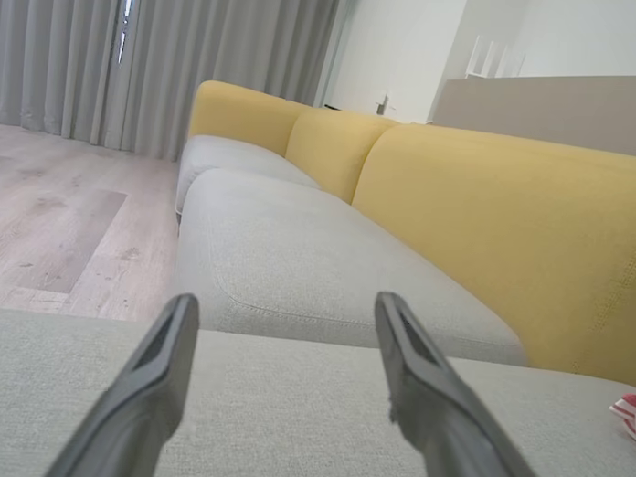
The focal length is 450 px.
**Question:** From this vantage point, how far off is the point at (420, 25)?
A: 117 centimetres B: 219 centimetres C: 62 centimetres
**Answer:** B

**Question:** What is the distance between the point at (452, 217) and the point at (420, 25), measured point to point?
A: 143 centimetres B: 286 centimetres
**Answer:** A

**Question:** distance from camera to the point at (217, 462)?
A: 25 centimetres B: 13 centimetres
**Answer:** A

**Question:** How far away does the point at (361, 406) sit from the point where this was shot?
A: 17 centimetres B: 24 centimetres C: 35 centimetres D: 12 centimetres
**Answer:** C

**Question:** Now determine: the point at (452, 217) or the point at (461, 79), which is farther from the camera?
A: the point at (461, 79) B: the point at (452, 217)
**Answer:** A

